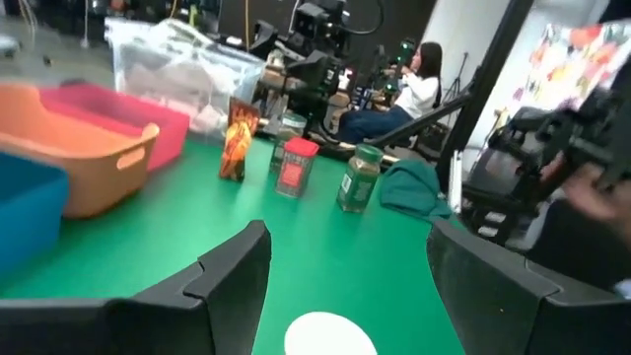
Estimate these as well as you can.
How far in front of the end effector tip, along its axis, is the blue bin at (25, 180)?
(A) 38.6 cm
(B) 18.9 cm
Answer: B
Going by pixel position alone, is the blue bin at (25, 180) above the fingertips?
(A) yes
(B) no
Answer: A
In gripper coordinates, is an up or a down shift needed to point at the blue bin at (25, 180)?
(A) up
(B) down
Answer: B
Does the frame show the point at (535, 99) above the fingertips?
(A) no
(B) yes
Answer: B
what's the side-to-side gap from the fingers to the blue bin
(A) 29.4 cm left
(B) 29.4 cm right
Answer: A
